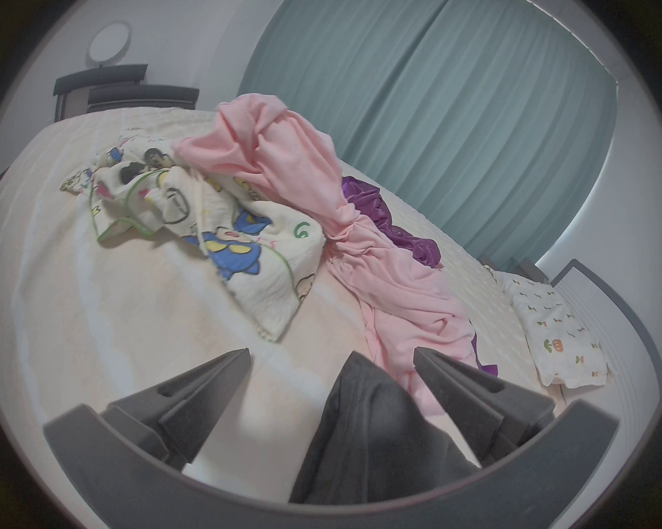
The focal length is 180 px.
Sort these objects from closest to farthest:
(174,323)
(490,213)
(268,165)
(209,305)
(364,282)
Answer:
(174,323) → (209,305) → (268,165) → (364,282) → (490,213)

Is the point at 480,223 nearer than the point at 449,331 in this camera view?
No

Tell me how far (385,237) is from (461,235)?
4.152 ft

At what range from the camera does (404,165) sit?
108.9cm

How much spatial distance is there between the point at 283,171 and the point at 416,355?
15.8cm

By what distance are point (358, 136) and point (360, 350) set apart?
4.690 feet

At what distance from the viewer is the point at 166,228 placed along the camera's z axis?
0.408 ft

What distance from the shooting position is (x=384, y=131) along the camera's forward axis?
105.0cm

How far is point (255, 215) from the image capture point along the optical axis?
0.472 feet

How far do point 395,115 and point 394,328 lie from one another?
1.42m

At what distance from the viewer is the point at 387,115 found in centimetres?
98.9

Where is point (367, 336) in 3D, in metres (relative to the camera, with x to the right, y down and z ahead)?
(0.032, 0.063, 0.147)

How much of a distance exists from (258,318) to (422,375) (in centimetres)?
9.9

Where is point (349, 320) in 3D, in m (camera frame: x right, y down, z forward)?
(0.017, 0.049, 0.153)

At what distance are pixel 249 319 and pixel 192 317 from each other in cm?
3.7

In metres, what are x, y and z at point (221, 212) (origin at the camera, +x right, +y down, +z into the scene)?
(-0.079, -0.038, 0.114)

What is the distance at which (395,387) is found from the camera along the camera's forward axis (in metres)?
0.10

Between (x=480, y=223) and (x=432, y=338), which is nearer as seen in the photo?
(x=432, y=338)

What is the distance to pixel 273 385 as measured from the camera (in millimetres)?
90

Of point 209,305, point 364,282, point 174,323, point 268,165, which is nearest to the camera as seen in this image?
point 174,323

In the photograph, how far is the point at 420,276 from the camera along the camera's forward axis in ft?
0.51

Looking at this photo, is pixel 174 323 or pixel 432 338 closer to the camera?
pixel 174 323

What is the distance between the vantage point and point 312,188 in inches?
5.70
